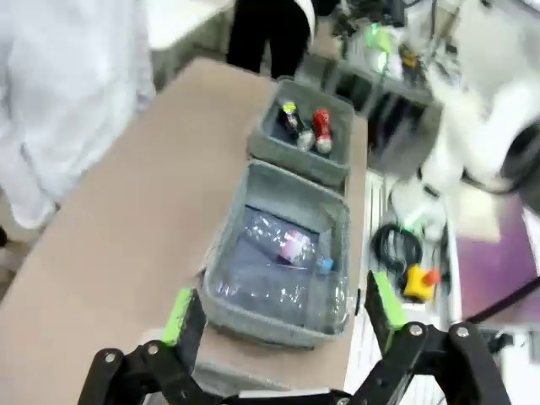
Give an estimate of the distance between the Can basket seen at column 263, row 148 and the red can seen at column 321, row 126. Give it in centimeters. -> That's roughly 19.7 cm.
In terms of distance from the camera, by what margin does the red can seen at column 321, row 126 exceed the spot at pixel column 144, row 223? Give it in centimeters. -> The red can seen at column 321, row 126 is 23.5 cm farther back.
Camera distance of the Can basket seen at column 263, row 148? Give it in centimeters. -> Roughly 65.4 cm.
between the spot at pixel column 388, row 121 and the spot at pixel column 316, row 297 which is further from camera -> I'd go with the spot at pixel column 388, row 121.
